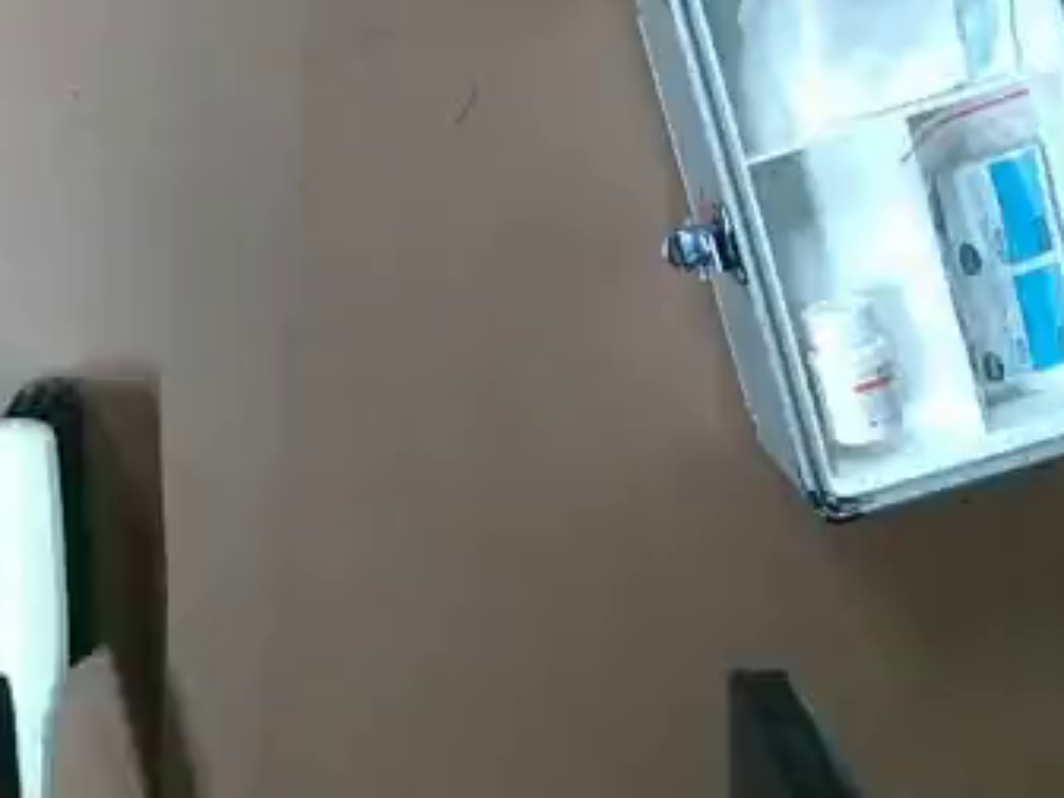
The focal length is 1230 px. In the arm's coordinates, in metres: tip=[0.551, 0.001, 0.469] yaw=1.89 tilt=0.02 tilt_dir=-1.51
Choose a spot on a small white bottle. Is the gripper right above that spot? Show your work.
Small white bottle: at (850, 346)
Where the gripper would land: (458, 263)
Gap right in the picture ≈ 0.163 m
Gap up in the picture ≈ -0.022 m
Picture right, in the arm's axes = (cos(yaw), sin(yaw)) = (cos(1.89), sin(1.89)) = (-0.314, 0.949)
Picture up, in the arm's axes = (-sin(yaw), cos(yaw)) = (-0.949, -0.314)
Move = gap right × picture right + gap up × picture up = 0.163 × (-0.314, 0.949) + (-0.022) × (-0.949, -0.314) = (-0.030, 0.162) m
Target = tip + move = (0.551, 0.001) + (-0.030, 0.162) = (0.521, 0.163) m
Distance to move = √((-0.030)² + 0.162²) = 0.165 m
Lined up (within 0.02 m)? 0.165 ≥ 0.02, so no
